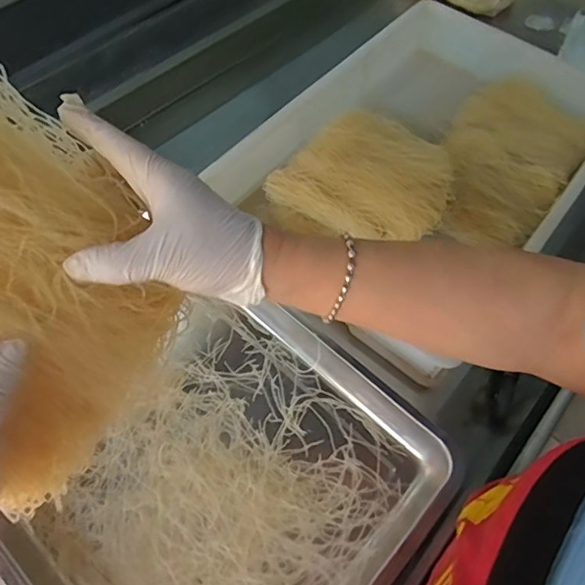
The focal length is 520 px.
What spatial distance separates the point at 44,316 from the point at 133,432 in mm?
366

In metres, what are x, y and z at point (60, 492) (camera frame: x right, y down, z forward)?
(-0.135, 0.117, 0.308)

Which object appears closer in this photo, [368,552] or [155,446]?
[368,552]

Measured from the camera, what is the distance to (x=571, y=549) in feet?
0.76

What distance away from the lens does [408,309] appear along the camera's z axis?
31.8 centimetres

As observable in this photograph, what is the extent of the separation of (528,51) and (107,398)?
35.66 inches

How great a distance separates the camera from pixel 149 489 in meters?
0.57

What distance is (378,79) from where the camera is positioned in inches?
41.40

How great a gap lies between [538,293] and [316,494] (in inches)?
14.31

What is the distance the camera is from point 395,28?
0.97 meters

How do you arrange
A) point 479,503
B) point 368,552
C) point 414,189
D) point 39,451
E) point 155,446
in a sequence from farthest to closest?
point 414,189 > point 155,446 > point 368,552 > point 479,503 > point 39,451

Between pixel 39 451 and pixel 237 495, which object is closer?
pixel 39 451

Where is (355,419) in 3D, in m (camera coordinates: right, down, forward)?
(0.077, 0.152, 0.624)

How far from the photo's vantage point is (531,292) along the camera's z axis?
1.031 ft

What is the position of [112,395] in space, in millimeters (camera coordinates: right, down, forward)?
(-102, 59, 297)

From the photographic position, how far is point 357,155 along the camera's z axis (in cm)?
68.4

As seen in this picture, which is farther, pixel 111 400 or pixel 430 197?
pixel 430 197

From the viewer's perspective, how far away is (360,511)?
1.855ft

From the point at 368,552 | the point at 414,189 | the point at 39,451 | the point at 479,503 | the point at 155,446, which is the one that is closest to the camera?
the point at 39,451

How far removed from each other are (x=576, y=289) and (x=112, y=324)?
11.06 inches

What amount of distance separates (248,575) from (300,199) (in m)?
0.44

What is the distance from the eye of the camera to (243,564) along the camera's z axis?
528 mm

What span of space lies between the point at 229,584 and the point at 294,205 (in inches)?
17.46
